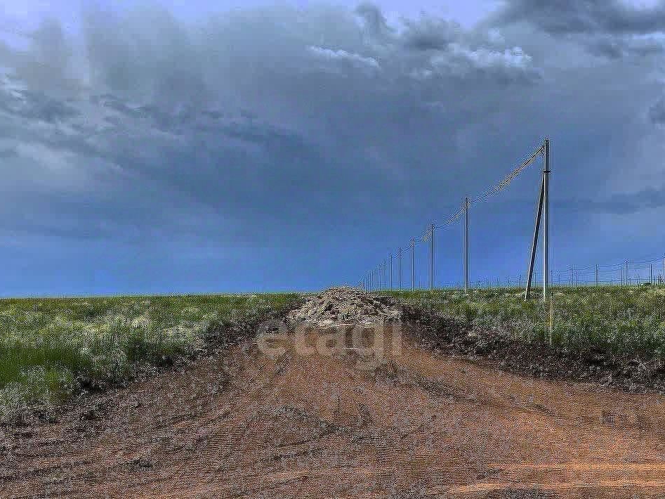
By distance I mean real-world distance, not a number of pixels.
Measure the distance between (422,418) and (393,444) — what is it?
5.37ft

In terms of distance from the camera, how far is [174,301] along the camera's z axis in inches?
1637

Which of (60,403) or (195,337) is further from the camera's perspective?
(195,337)

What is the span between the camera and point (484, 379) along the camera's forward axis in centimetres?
1300

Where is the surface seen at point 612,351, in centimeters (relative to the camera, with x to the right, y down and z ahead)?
(655, 239, 1425)

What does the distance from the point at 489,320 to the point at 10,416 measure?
1383 centimetres

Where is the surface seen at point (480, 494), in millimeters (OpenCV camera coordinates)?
(1520, 2512, 6246)

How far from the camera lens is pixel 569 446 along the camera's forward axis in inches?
315

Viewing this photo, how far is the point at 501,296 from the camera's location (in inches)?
1277

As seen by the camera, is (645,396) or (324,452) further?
(645,396)

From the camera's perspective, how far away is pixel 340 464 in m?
7.21

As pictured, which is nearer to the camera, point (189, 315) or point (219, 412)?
point (219, 412)

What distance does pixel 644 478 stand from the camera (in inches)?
266

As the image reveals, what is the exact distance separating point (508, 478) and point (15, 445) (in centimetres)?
670

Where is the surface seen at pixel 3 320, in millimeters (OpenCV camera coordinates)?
(-15381, 3308, 28422)

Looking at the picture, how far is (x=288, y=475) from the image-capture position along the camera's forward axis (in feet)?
22.7

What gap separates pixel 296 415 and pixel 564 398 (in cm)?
507

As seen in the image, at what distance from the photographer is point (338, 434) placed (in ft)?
28.4

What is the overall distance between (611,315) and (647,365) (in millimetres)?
8059

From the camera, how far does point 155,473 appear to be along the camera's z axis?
722 centimetres

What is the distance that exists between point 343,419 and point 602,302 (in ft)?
69.4

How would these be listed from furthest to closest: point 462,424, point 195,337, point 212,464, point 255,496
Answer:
point 195,337, point 462,424, point 212,464, point 255,496

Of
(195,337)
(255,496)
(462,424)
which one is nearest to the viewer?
(255,496)
